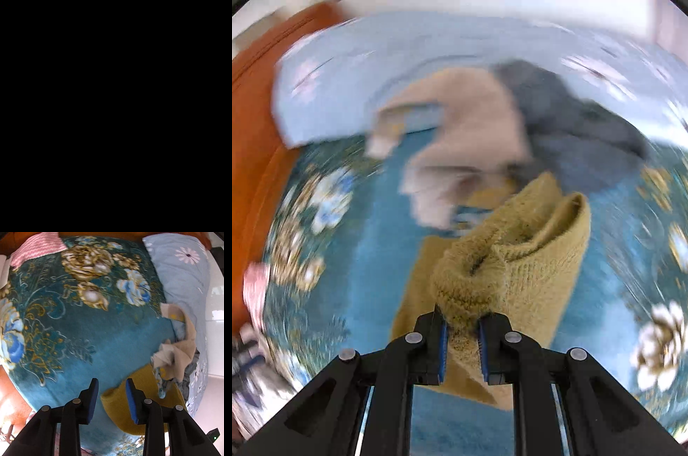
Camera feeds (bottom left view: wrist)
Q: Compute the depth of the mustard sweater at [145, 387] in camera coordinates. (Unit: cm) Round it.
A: 40 centimeters
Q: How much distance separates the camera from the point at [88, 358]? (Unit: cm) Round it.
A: 31 centimeters
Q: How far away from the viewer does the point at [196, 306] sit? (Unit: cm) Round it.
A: 50 centimeters
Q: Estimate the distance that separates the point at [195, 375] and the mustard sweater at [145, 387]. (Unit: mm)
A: 666 millimeters
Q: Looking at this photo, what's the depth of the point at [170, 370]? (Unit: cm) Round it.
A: 50 centimeters
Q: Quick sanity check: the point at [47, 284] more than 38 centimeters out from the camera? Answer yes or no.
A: No
